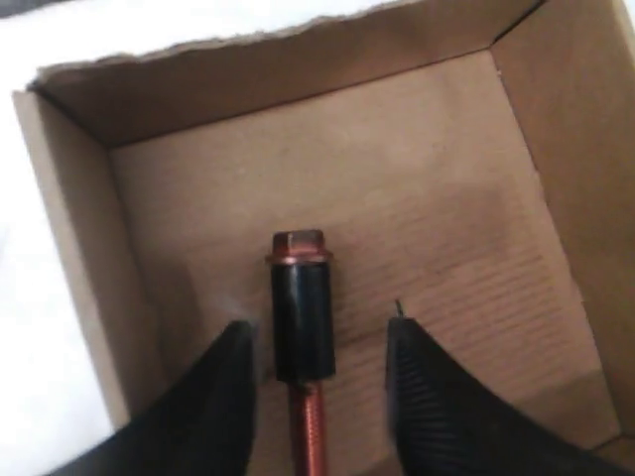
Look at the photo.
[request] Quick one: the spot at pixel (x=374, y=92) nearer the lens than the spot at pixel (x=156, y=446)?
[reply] no
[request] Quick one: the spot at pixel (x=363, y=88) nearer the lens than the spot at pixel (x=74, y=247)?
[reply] no
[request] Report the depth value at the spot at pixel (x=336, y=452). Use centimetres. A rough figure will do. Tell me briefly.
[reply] About 15 cm from the camera.
